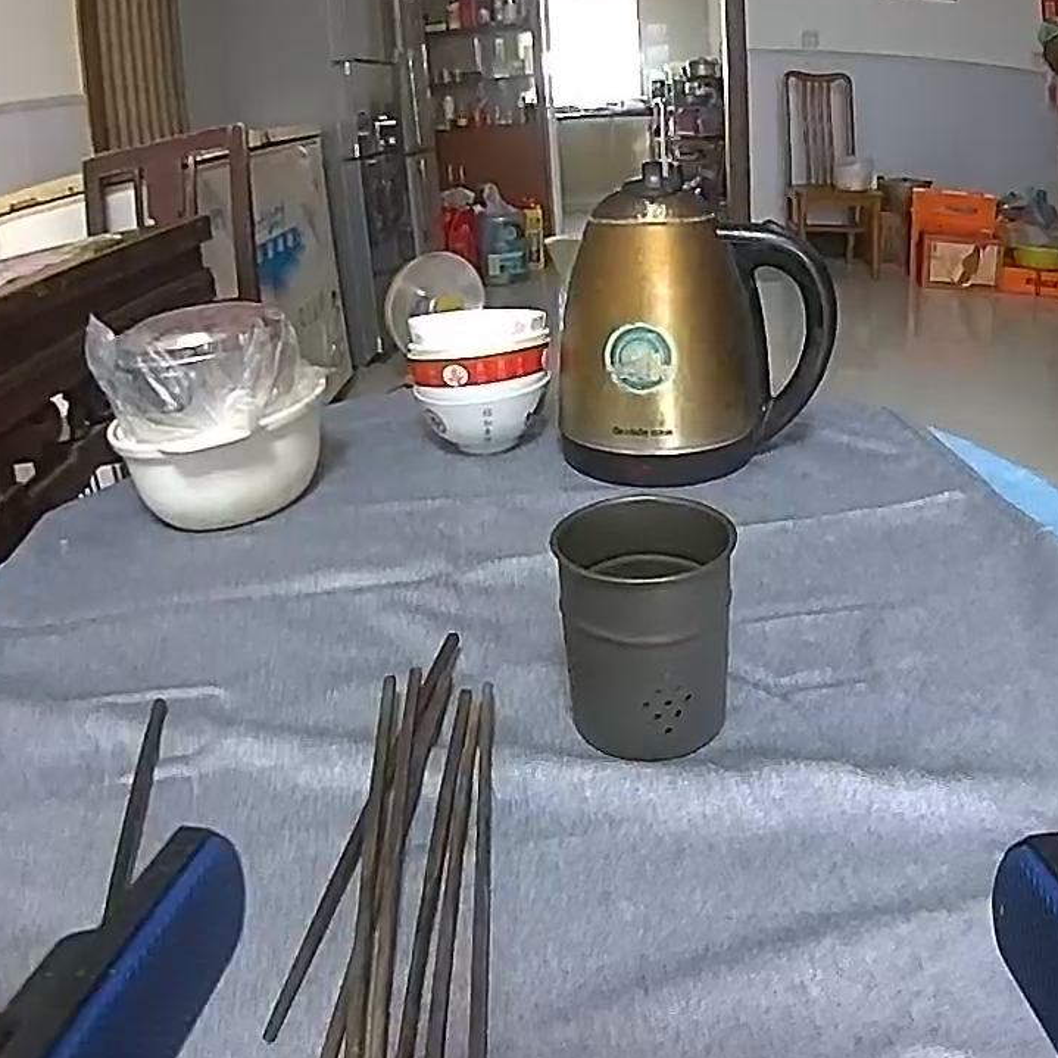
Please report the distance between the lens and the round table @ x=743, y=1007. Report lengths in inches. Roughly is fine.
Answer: 12 in
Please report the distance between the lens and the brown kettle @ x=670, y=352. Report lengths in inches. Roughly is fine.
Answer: 25 in
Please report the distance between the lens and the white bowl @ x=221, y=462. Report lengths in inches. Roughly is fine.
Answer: 24 in
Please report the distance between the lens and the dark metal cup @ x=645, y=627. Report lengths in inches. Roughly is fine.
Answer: 15 in
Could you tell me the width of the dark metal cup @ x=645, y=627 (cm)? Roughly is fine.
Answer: 7 cm
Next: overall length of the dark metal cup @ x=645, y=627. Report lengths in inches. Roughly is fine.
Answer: 5 in
